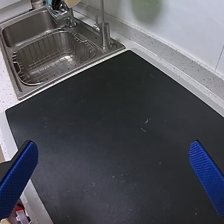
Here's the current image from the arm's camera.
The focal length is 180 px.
**Question:** quick q: the mat at (127, 128) under 20 inches from the cam? Return JSON.
**Answer:** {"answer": true}

**Question:** Less than 10 inches between the lens and the spot at (173, 123)? Return JSON.
**Answer:** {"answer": false}

**Question:** the spot at (14, 70) vs the spot at (76, 171), which is further away
Return JSON.
**Answer:** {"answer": "spot at (14, 70)"}

**Question:** Of the spot at (88, 47) and the spot at (177, 2), which lies nearer to the camera? Return JSON.
**Answer:** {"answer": "spot at (177, 2)"}

**Question:** Quick one: depth of the spot at (90, 40) in inches? Return JSON.
**Answer:** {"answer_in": 26.2}

**Question:** What's the 3D distance the spot at (177, 2) to the mat at (127, 128) in inches? Return JSON.
**Answer:** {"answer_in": 14.0}

**Question:** Tell me how far into the scene the spot at (72, 14) sits, measured from the camera. Give it in inches. Return JSON.
**Answer:** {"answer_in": 28.2}

